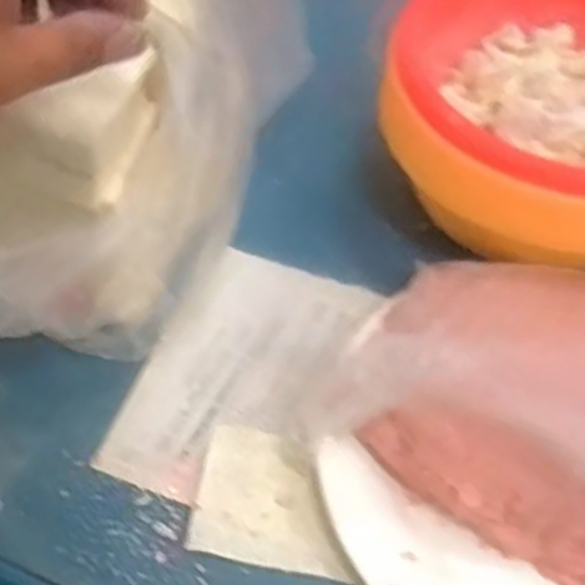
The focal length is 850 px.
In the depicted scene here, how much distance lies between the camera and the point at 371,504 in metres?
0.424

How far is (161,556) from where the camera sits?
16.08 inches

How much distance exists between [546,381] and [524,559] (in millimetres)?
87

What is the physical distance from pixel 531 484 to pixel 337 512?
0.092 meters

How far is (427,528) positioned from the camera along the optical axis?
1.387 ft

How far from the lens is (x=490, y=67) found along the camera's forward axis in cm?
53.4

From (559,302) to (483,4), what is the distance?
8.10 inches

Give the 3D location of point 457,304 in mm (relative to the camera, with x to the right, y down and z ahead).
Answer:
(87, 8, 466)

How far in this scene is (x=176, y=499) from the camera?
0.429m

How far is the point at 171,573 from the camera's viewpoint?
15.88 inches

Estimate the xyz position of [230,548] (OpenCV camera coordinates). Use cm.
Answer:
(-3.2, 12.9, 41.4)

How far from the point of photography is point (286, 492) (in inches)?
17.20

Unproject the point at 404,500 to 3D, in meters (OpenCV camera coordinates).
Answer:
(0.057, 0.108, 0.432)

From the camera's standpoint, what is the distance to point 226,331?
1.624ft

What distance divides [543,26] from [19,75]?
1.315ft

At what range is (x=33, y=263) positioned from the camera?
1.281 ft

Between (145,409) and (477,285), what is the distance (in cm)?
19.7
